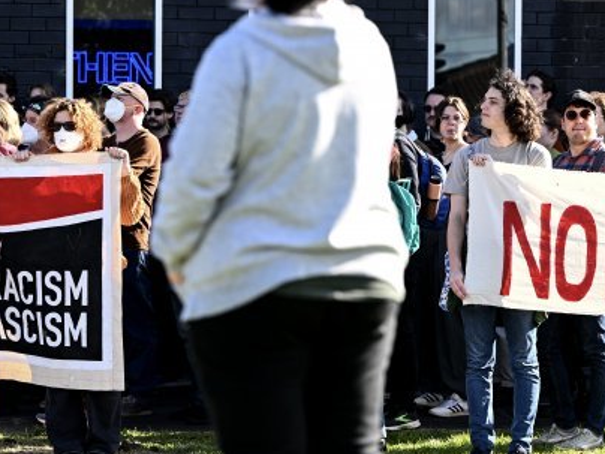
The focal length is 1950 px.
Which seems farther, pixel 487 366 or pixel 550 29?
pixel 550 29

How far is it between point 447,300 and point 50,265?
2328mm

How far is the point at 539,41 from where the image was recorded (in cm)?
1868

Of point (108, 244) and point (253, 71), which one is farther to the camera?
point (108, 244)

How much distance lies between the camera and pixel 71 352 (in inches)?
432

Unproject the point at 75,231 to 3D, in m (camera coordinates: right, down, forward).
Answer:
(-1.30, 0.03, 11.13)

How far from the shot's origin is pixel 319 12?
5.01 metres

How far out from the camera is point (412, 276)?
13.1m

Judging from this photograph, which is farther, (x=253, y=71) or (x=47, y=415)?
(x=47, y=415)

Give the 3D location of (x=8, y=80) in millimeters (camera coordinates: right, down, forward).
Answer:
(-2476, -1234, 16387)

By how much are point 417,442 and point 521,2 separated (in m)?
7.85

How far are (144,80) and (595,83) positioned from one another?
14.1 ft

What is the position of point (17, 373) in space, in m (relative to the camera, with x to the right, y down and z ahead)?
(-1.62, 0.83, 11.01)

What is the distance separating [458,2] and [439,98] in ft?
12.0

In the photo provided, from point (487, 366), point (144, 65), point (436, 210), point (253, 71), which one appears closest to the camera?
point (253, 71)

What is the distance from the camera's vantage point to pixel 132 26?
18.3m

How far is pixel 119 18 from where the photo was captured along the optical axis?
18297mm

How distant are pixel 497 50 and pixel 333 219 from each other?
14.0 metres

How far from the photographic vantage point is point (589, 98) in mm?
12084

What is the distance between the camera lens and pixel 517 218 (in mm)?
11481

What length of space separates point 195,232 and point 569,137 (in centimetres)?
731

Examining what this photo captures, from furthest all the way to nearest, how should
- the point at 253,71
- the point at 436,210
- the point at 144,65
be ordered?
the point at 144,65 → the point at 436,210 → the point at 253,71

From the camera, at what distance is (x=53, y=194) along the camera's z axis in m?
11.2
